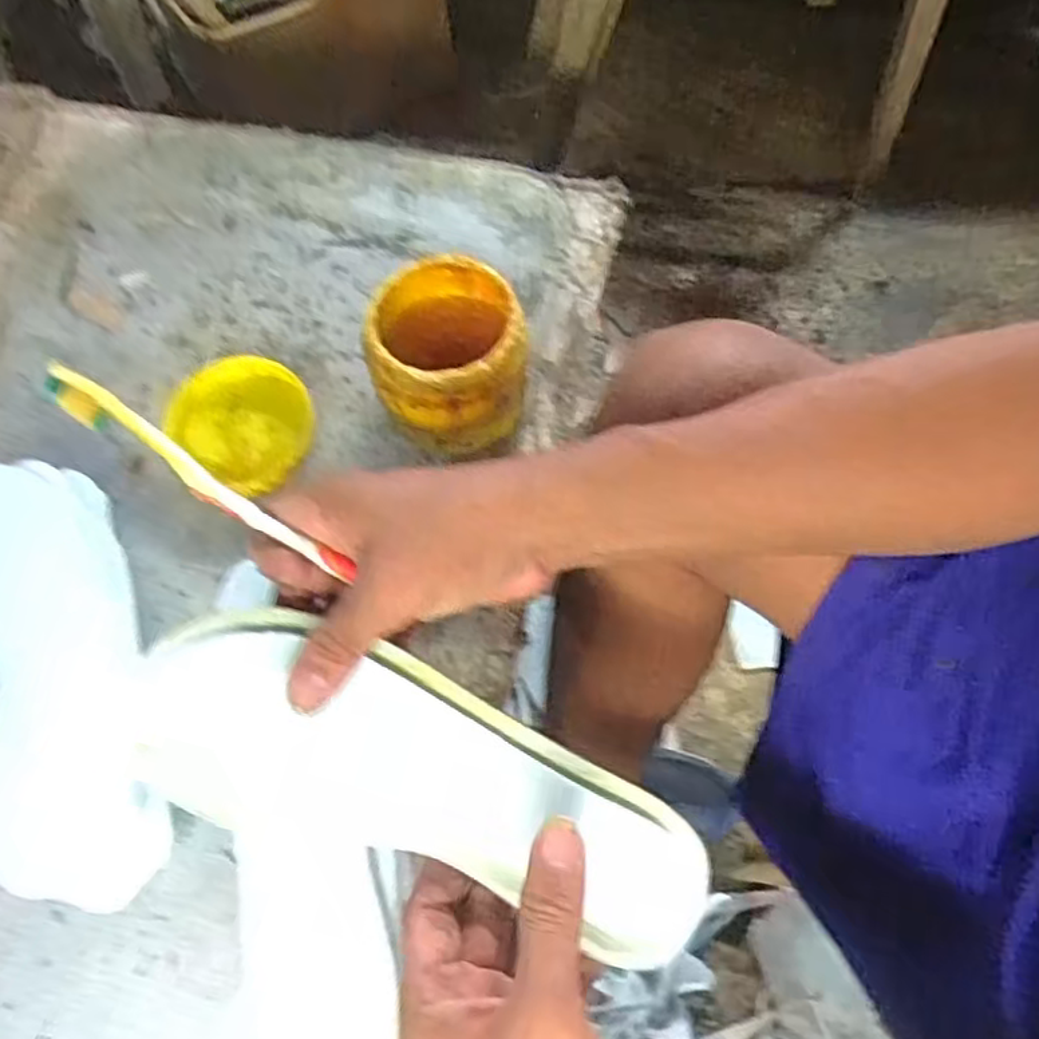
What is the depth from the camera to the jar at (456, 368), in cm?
51.1
